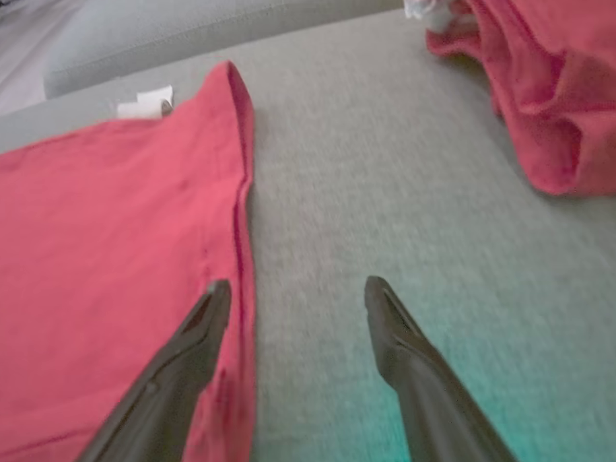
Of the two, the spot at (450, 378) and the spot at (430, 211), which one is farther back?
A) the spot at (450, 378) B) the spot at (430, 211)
B

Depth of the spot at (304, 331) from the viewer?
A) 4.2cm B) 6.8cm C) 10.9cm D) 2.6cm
C

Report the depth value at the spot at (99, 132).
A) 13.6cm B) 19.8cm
B

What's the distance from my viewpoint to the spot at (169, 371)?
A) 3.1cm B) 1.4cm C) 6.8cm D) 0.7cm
C

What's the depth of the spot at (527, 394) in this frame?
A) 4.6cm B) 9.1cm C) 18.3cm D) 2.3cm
B

